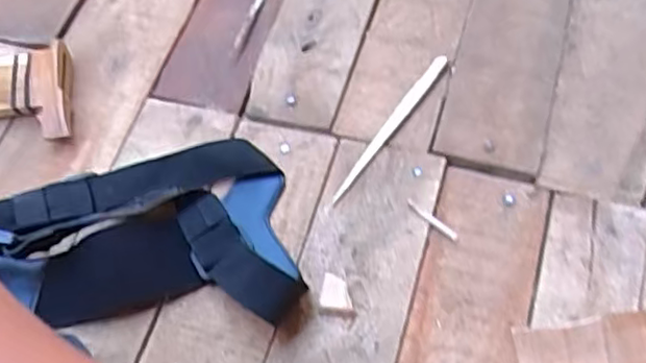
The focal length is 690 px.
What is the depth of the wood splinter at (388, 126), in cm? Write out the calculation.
Edges: (447, 57), (332, 198)
Real span ≈ 15.6 cm
Apparent span = √((447 - 332)² + (198 - 57)²) = 182 px
Distance = focal length × real span / apparent span = 690 × 15.6 / 182 = 59.1 cm
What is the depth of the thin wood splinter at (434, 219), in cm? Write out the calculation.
Edges: (407, 202), (457, 239)
Real span ≈ 5.0 cm
Apparent span = √((457 - 407)² + (239 - 202)²) = 62 px
Distance = focal length × real span / apparent span = 690 × 5.0 / 62 = 55.6 cm
